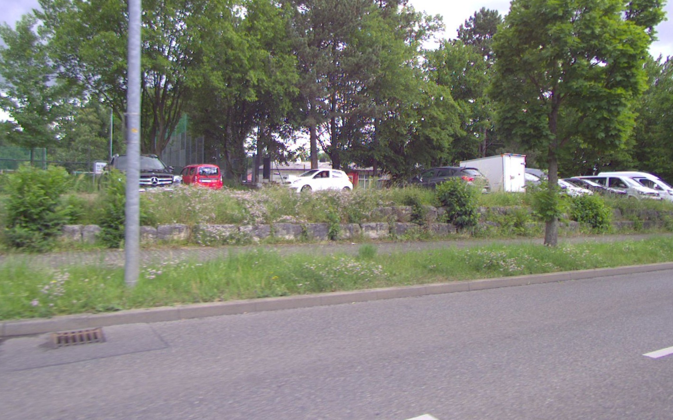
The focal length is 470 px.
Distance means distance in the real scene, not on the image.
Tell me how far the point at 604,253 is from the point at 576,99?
376 cm

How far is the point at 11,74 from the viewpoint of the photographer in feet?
82.0

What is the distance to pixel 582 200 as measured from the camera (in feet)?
66.0

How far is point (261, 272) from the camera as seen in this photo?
7.07 metres

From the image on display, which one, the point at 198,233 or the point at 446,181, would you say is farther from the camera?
the point at 446,181

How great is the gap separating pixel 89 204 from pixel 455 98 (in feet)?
105

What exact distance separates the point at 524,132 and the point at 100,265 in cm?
924

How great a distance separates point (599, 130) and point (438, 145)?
25.1 meters

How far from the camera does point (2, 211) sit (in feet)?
30.4

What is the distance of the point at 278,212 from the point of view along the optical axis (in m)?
12.2

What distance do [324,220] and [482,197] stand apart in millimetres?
7405

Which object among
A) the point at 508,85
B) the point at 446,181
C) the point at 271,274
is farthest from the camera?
the point at 446,181

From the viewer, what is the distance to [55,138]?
24.0m

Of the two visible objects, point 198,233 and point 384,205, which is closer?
point 198,233

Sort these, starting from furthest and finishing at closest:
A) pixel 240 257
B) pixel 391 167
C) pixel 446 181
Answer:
pixel 391 167 > pixel 446 181 > pixel 240 257

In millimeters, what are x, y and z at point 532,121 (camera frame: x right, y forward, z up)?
(4388, 10757, 1914)

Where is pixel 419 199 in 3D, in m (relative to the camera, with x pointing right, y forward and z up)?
(2.60, 15.03, 0.33)

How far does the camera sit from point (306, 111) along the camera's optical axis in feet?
94.0

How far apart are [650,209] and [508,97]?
17.3 m

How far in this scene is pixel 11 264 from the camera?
627cm

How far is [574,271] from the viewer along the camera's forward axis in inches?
400

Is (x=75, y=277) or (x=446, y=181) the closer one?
(x=75, y=277)

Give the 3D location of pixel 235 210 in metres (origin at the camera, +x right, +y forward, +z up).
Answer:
(-2.54, 11.60, -0.01)
